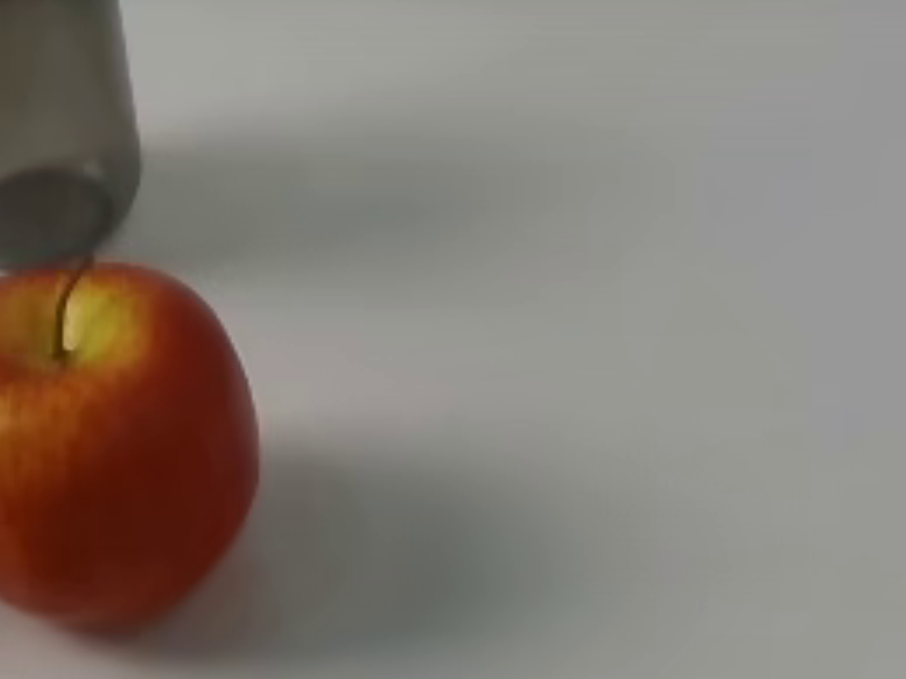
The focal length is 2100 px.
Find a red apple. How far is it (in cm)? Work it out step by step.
Position in the image: (78, 411)
Endpoints: (60, 271), (105, 629)
Apparent size = √((105 - 60)² + (629 - 271)²) = 361 px
True size ≈ 8.2 cm
Distance = focal length · true size / apparent size = 2100 · 8.2 / 361 = 47.7 cm
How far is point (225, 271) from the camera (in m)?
0.575
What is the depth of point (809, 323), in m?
0.541
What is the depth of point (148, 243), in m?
0.586
